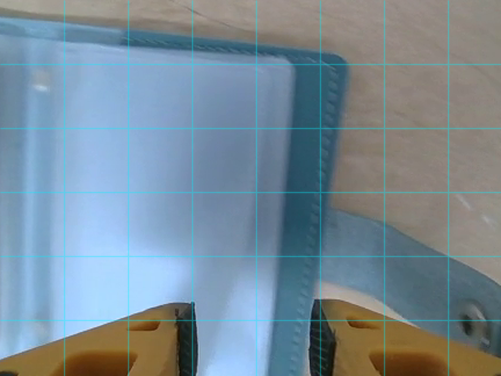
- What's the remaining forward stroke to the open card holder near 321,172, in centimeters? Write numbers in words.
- four centimetres
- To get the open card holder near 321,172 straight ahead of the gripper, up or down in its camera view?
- up
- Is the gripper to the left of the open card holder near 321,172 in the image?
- yes
